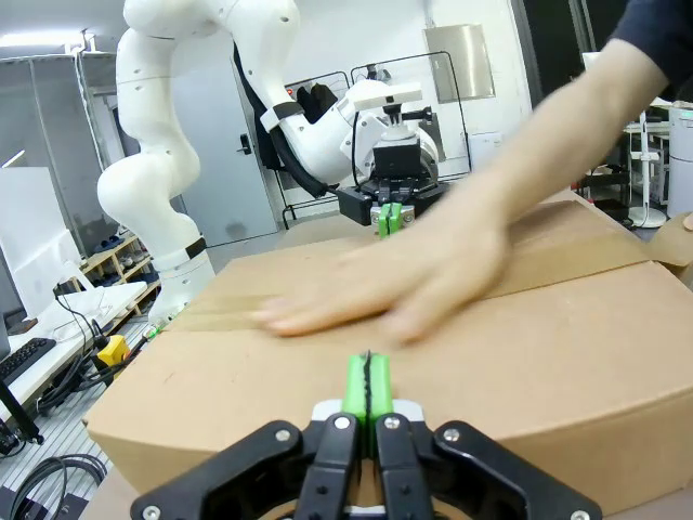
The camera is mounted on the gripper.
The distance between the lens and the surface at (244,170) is 3.7 m.
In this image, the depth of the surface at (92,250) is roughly 2.8 m.
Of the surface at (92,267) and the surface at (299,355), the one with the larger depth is the surface at (92,267).
